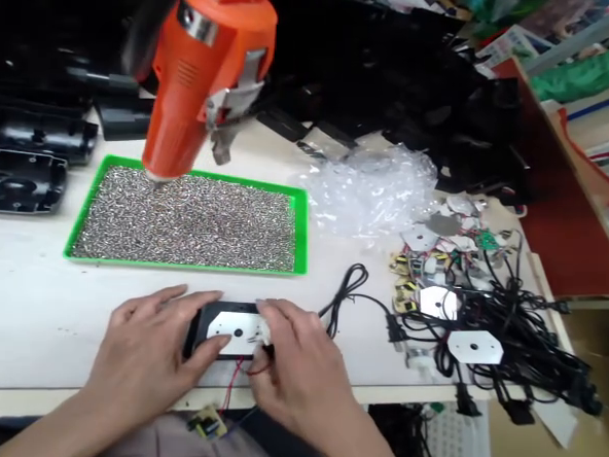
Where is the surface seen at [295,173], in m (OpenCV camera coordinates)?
(-0.015, -0.108, 0.477)

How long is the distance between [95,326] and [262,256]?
0.596 feet

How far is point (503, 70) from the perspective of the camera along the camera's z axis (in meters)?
0.844

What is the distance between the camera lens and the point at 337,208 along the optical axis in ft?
1.503

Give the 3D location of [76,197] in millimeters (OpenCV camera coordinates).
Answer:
(-247, -44, 340)

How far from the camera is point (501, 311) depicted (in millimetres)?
510

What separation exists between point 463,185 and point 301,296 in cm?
47.4

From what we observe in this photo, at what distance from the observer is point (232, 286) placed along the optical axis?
0.390 meters

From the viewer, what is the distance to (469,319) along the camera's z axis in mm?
529

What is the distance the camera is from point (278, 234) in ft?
1.380

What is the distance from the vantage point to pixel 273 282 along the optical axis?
41.9 centimetres

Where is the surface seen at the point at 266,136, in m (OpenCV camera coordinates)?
(-0.062, -0.194, 0.496)

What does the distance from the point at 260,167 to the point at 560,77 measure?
3.470 m

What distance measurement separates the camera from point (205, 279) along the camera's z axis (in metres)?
0.382

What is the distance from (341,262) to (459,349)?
0.687ft

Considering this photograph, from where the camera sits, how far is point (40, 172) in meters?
0.331
